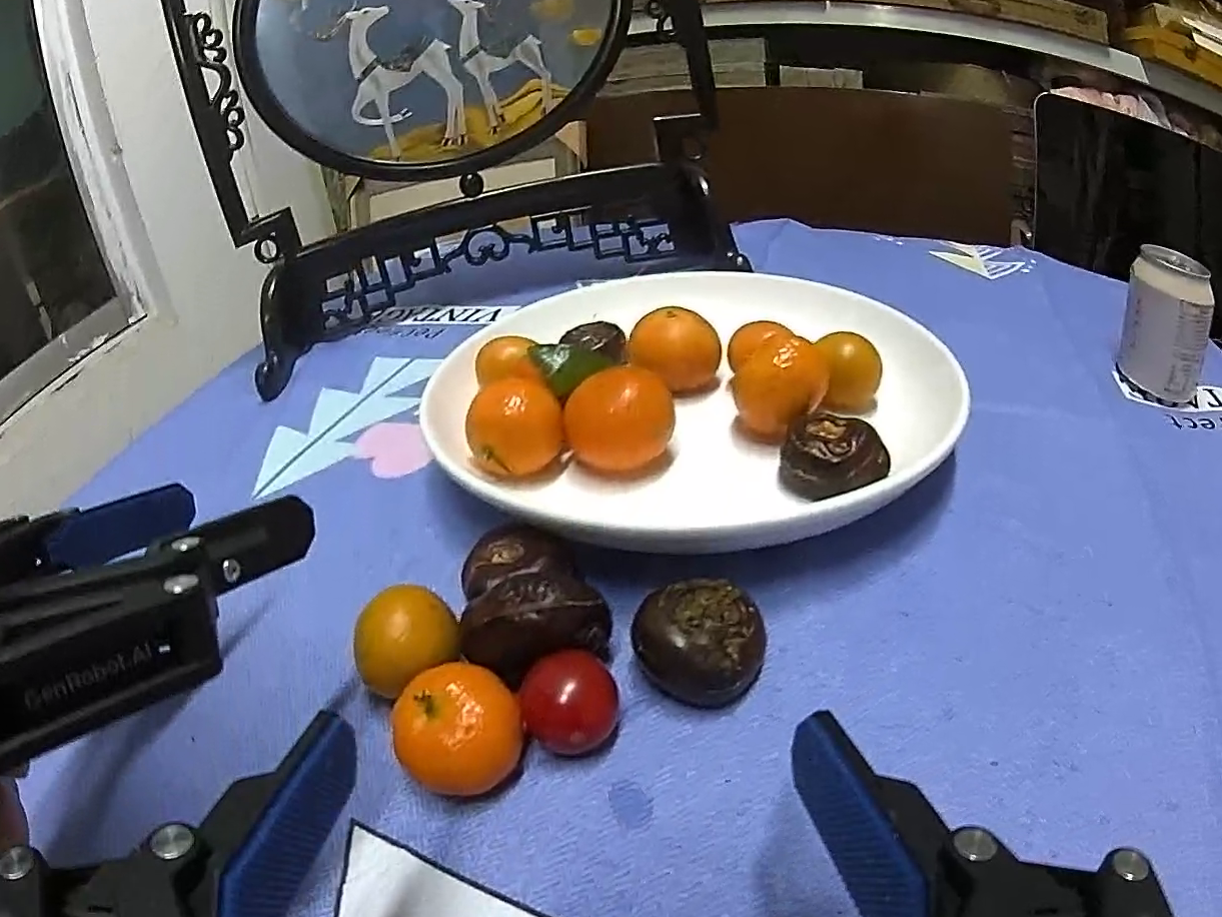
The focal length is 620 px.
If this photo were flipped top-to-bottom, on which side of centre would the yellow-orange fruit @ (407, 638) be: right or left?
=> left
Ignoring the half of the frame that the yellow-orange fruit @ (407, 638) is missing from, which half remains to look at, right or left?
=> left
